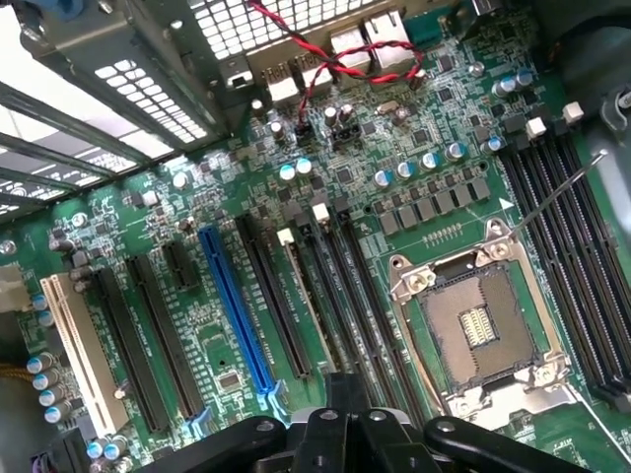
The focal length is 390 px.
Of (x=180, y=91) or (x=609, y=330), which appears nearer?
(x=180, y=91)

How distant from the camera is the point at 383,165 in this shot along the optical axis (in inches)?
8.23

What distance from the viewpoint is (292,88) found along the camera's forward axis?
0.633 ft

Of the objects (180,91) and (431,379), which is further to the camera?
(431,379)

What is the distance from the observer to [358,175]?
209mm

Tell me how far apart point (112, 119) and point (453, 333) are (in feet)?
0.619

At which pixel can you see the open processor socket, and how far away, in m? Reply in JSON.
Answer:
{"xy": [477, 330], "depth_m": 0.208}

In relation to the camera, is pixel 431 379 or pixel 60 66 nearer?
pixel 60 66

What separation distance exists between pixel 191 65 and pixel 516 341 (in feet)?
0.678

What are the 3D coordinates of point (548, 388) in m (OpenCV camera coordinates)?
(0.123, 0.078, 0.202)

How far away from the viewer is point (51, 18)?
3.79 inches

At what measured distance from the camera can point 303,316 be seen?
0.208 meters

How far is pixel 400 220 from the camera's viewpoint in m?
0.203

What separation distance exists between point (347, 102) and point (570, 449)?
22.3 cm

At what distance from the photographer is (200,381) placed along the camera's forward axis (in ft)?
0.683

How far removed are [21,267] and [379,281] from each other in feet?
0.636

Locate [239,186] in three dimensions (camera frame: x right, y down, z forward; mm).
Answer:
(-41, -29, 210)

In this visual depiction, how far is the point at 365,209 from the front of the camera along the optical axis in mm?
208
